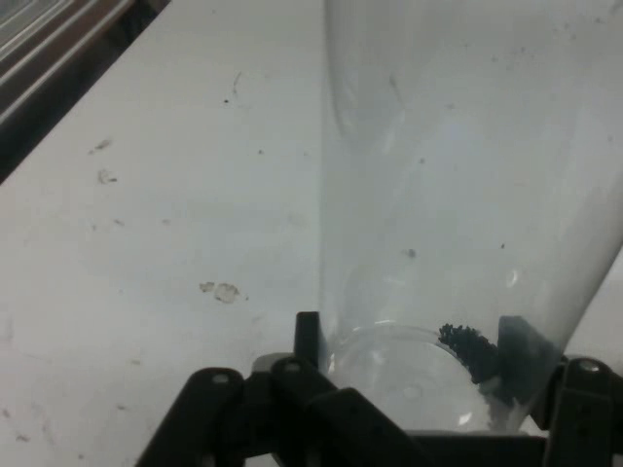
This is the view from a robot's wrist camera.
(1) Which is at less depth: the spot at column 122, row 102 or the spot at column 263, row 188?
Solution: spot at column 263, row 188
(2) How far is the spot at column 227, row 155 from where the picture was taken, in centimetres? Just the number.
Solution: 39.1
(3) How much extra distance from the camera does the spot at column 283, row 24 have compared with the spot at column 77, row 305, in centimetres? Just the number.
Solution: 26.9
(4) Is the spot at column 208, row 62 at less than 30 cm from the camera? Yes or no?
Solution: No
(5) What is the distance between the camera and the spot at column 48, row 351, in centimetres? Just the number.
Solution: 26.9
